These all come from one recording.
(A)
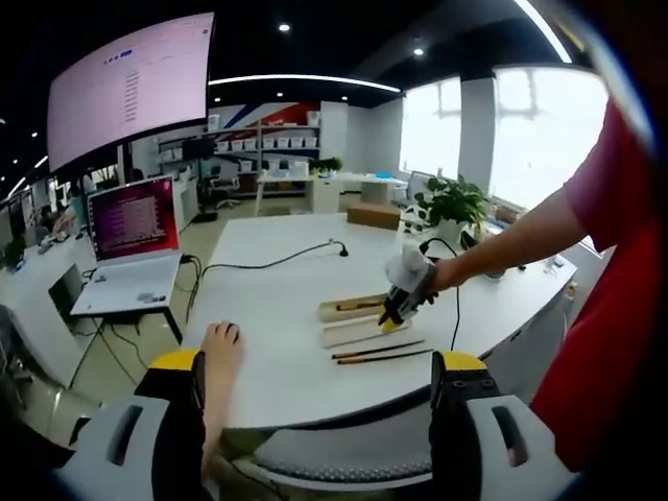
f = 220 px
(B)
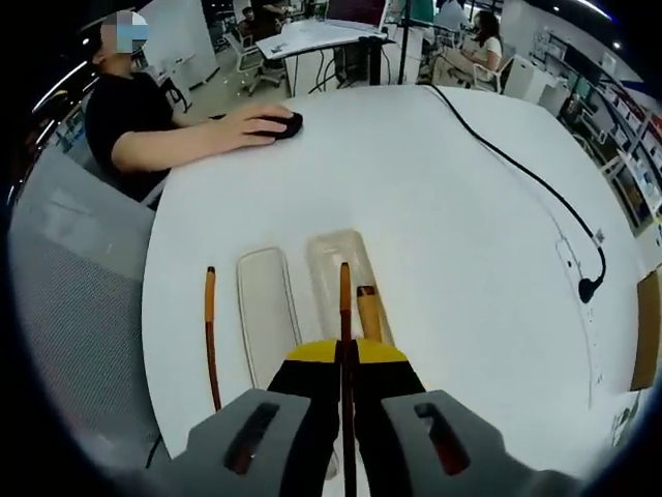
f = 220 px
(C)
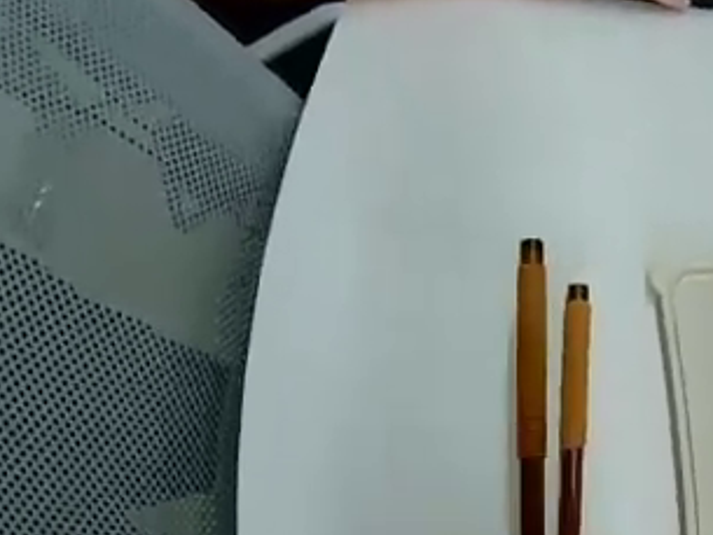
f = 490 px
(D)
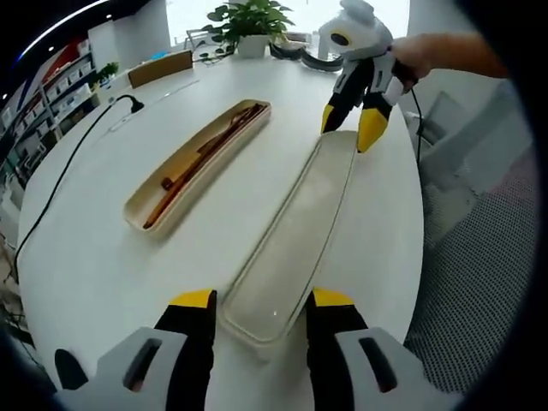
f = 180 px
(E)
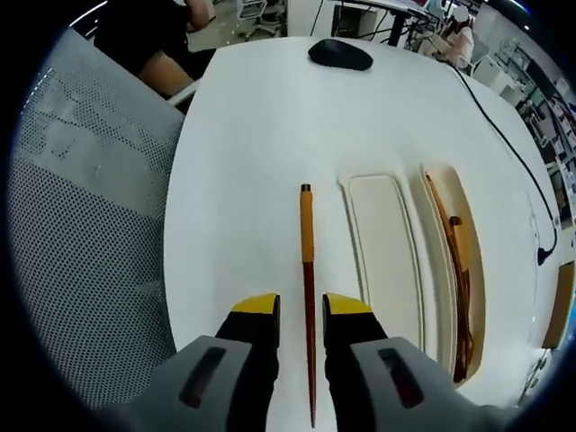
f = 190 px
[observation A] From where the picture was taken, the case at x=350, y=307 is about 582 millimeters away.
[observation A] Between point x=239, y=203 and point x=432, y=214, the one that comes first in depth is point x=432, y=214.
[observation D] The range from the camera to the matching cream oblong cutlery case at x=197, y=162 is 182 millimeters.
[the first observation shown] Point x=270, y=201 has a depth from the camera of 4805 millimeters.
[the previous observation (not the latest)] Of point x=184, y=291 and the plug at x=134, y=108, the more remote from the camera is the plug at x=134, y=108.
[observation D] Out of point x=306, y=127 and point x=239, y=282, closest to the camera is point x=239, y=282.
